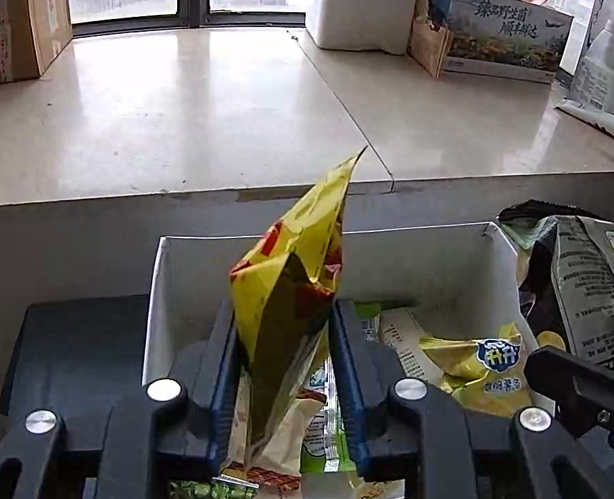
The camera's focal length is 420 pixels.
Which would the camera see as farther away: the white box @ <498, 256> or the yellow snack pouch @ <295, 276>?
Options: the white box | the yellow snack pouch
the white box
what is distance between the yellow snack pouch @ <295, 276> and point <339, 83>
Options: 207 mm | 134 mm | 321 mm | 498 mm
498 mm
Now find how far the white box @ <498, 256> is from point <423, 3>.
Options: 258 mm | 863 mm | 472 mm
472 mm
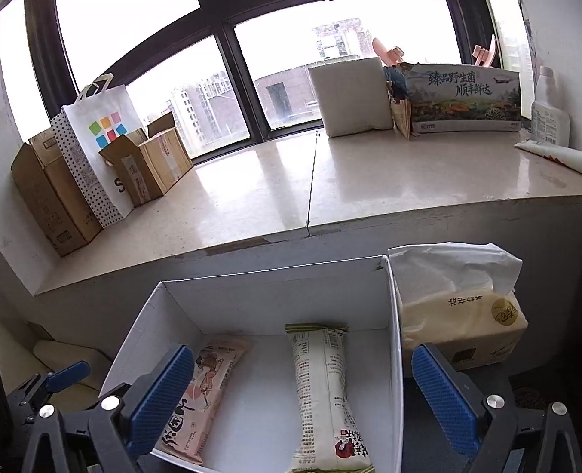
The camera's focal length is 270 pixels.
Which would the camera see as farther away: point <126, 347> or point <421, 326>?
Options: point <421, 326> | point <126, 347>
point <126, 347>
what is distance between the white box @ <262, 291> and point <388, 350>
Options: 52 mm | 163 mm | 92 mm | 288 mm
163 mm
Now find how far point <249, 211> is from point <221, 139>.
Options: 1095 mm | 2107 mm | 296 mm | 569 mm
569 mm
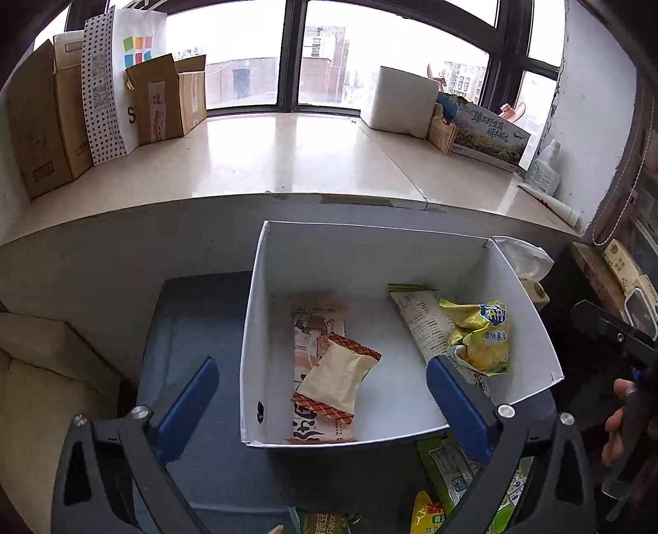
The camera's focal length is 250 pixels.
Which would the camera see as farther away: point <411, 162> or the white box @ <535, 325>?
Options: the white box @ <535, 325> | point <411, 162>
point <411, 162>
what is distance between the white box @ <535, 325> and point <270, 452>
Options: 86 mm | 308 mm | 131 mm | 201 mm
308 mm
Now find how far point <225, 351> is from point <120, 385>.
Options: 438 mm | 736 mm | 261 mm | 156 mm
736 mm
